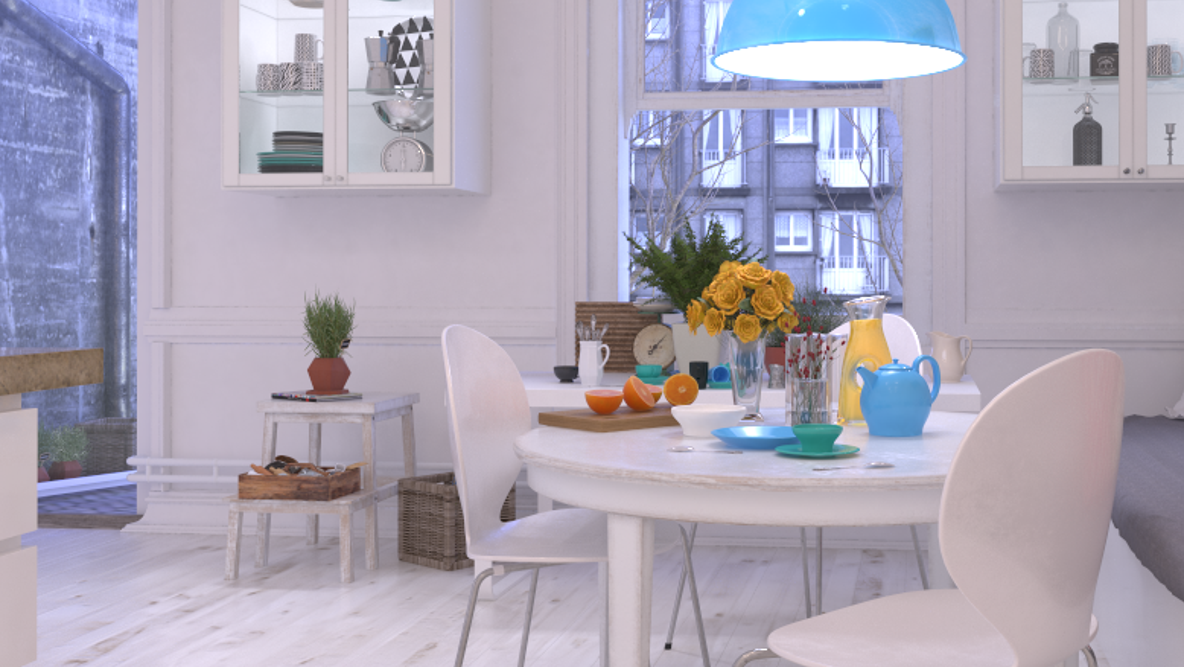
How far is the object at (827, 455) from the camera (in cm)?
232.6
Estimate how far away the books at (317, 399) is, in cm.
448.8
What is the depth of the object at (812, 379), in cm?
284.9
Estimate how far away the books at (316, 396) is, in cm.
448.8
